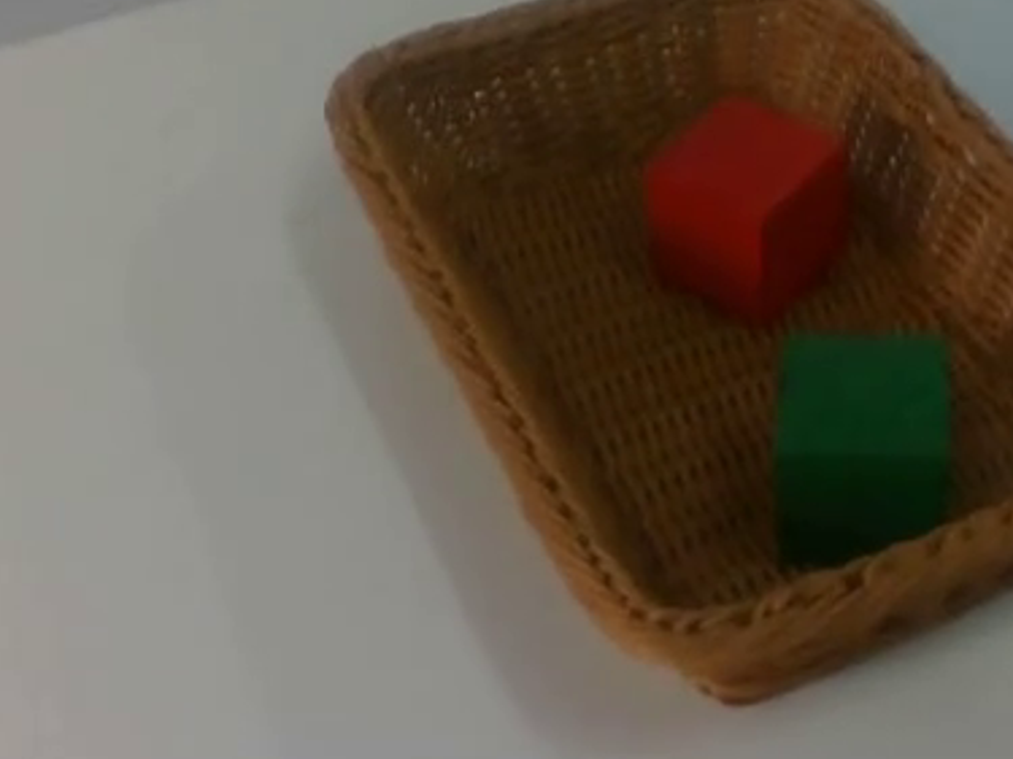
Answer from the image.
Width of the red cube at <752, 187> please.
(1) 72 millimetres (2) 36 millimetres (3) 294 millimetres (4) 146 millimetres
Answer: (1)
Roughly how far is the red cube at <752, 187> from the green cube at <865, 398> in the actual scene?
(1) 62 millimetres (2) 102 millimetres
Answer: (2)
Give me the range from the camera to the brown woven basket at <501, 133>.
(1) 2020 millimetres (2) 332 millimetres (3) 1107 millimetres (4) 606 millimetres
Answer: (4)
